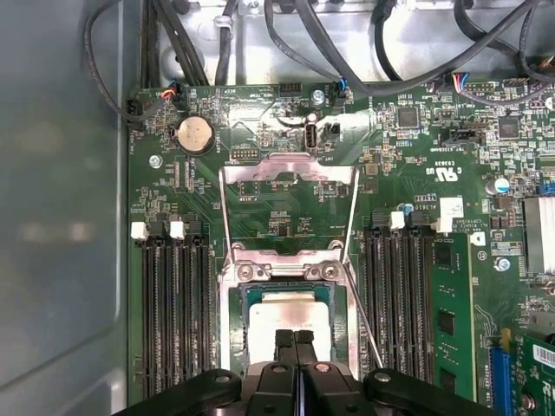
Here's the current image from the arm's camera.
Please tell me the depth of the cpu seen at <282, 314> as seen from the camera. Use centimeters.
18.3 centimeters
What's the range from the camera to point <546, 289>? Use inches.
7.5 inches
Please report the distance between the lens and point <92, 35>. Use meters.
0.166 meters
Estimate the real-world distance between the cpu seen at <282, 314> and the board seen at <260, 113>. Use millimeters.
113 millimeters
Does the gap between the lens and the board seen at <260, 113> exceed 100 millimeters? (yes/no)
Yes
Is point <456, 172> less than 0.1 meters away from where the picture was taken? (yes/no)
No
